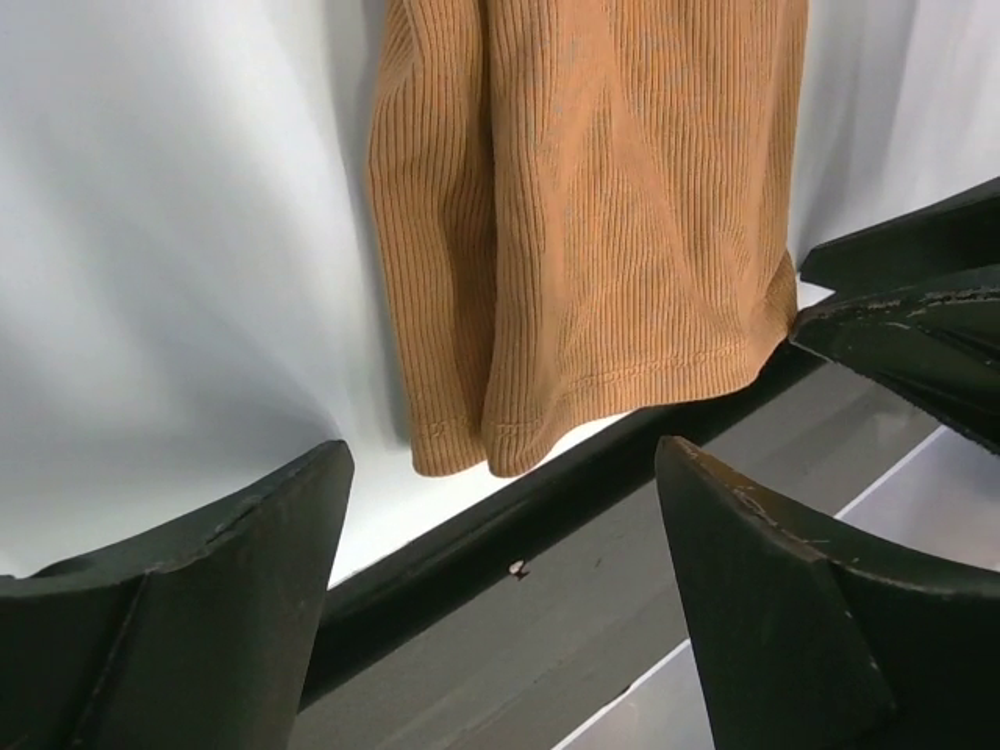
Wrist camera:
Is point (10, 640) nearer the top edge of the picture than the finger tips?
No.
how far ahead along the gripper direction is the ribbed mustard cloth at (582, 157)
Roughly 4.7 centimetres.
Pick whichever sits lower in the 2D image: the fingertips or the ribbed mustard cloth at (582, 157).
In the 2D image, the fingertips appear lower than the ribbed mustard cloth at (582, 157).
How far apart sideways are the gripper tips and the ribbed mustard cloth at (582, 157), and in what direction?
Something like 2.0 centimetres right.
